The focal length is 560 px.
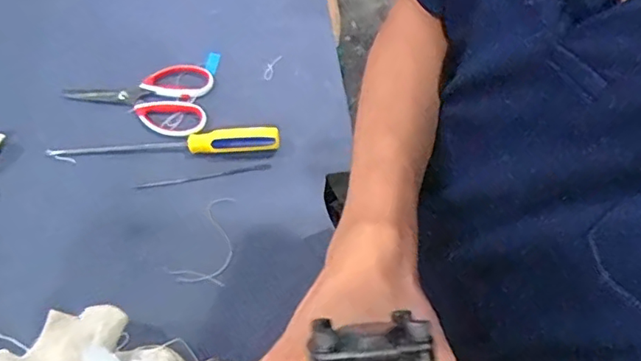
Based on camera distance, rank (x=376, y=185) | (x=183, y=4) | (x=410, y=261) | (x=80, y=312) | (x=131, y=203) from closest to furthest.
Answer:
(x=410, y=261) < (x=376, y=185) < (x=80, y=312) < (x=131, y=203) < (x=183, y=4)

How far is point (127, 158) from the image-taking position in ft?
2.370

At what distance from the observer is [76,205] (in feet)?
2.281

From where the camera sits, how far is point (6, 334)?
0.639 metres

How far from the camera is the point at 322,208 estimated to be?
0.683 m

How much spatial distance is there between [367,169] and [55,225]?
1.654ft

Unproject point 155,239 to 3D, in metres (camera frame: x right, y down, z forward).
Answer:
(-0.200, 0.071, 0.677)

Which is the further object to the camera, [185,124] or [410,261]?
[185,124]

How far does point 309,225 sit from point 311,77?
215 millimetres

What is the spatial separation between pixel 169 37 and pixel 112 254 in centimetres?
66.6

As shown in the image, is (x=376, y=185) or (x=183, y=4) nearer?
(x=376, y=185)

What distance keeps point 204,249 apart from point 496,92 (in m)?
0.466

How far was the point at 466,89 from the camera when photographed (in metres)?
0.320

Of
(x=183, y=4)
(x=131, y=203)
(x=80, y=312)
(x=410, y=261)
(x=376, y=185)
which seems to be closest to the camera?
(x=410, y=261)

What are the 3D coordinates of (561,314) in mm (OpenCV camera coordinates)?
(113, 63, 263)

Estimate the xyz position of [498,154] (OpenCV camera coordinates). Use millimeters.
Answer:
(91, -13, 287)

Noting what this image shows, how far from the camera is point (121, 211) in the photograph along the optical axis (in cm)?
69.2

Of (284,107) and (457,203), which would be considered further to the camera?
(284,107)

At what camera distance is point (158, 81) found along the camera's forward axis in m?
0.758

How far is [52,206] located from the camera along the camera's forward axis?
27.22 inches

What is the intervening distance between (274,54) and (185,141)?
173 mm

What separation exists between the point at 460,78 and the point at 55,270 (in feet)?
1.764

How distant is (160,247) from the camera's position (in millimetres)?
672
